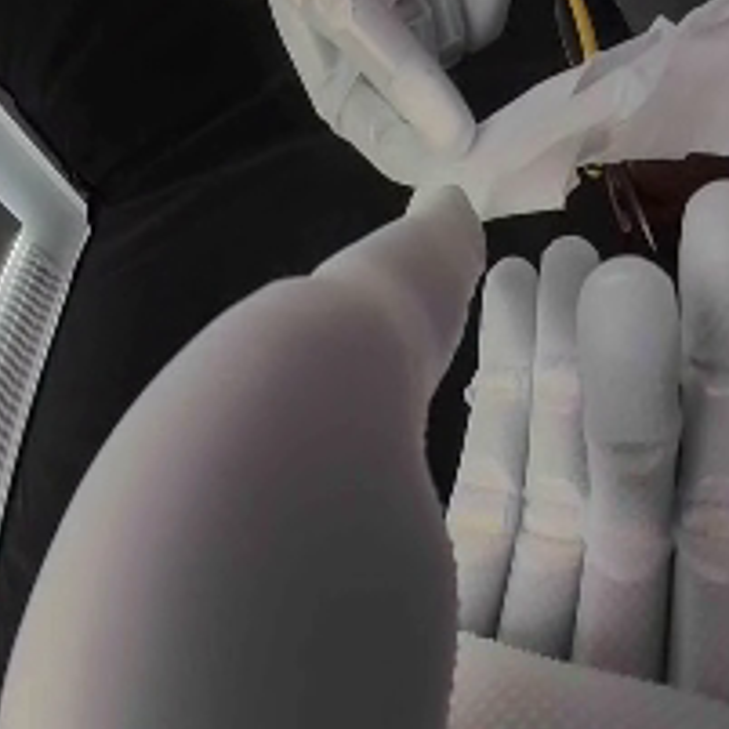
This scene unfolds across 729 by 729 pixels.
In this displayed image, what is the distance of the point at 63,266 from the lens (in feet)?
3.42

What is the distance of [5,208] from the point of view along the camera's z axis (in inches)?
37.55

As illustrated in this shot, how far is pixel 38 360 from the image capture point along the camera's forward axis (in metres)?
0.97

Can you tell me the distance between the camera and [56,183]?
3.419 ft

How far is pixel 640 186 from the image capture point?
0.24m

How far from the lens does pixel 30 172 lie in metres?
0.99

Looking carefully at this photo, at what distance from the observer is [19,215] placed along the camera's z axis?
3.175 feet
